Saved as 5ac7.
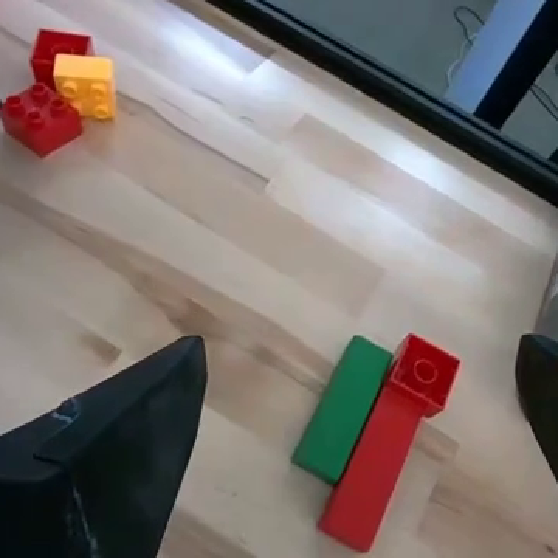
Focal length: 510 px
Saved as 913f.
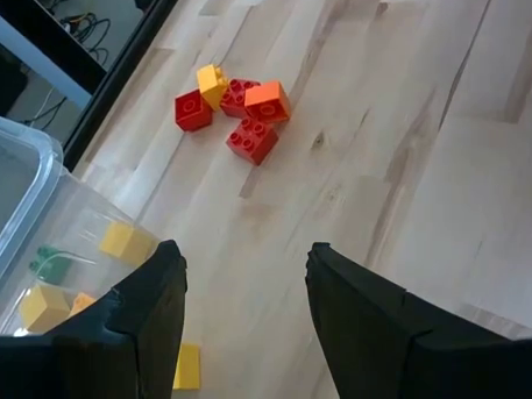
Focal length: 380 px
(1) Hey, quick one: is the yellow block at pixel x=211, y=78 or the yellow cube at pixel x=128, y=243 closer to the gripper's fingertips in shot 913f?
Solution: the yellow cube
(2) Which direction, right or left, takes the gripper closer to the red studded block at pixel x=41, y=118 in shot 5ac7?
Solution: left
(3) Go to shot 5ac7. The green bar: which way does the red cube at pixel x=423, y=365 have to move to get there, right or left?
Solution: left
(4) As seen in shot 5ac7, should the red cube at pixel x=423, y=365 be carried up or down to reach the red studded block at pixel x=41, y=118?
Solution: up
